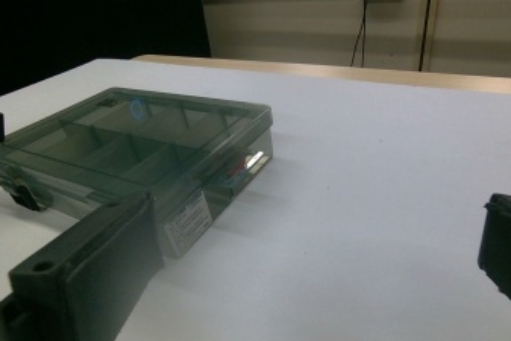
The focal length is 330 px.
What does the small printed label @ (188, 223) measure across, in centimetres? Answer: 3.2 centimetres.
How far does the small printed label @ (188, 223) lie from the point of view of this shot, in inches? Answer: 8.0 inches.
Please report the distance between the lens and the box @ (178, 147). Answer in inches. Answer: 9.0 inches.
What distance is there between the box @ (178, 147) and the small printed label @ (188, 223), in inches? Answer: 2.2 inches.
